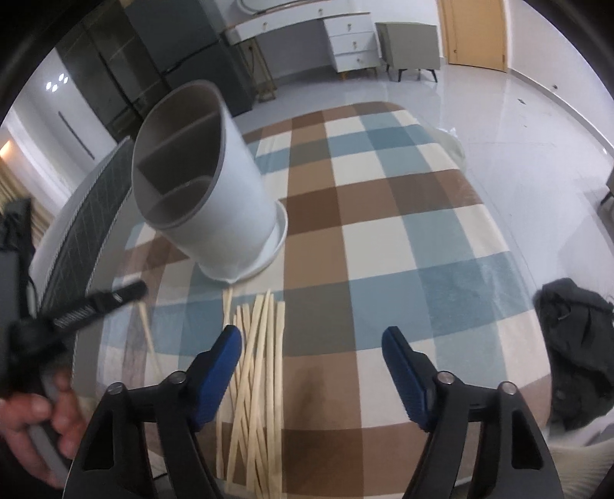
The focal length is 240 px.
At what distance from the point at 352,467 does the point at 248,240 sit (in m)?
0.211

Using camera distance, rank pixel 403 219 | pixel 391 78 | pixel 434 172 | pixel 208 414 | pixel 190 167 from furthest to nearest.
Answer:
pixel 391 78 > pixel 434 172 > pixel 403 219 > pixel 190 167 > pixel 208 414

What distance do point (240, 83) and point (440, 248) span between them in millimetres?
1791

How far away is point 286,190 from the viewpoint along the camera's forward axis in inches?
11.71

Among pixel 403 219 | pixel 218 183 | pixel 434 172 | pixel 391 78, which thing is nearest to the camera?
pixel 218 183

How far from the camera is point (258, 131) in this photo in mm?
425

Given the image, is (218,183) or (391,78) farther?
(391,78)

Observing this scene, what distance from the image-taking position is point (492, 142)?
2.374ft

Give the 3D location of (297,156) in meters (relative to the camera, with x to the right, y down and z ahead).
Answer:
(-0.023, -0.167, 0.333)

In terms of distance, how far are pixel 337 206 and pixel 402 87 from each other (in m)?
1.542

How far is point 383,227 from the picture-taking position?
0.756ft

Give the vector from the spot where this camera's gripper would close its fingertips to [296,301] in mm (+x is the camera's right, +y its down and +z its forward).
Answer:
(-17, -4, 86)

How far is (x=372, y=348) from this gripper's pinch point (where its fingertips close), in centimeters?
7.2

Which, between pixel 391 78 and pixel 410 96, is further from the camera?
pixel 391 78

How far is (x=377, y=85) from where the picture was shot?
124.0 centimetres

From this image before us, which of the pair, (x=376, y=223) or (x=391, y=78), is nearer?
(x=376, y=223)

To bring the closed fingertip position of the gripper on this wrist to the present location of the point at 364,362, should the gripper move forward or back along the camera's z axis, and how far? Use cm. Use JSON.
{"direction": "forward", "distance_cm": 4.4}

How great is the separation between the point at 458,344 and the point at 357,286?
10.2 cm

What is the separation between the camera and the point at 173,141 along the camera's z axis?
0.157m

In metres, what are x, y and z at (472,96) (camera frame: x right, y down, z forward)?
(1.040, -1.112, 0.975)

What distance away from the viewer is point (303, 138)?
35.9 centimetres

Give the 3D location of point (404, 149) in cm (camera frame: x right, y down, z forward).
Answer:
(12.8, -16.4, 28.5)

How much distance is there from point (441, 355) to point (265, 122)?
1515mm

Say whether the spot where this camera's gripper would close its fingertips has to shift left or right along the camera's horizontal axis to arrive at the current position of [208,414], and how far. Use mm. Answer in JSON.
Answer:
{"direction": "left", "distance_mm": 37}

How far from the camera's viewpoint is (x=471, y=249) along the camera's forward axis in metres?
0.192

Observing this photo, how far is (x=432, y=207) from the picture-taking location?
0.742 feet

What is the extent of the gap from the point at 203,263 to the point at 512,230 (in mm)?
789
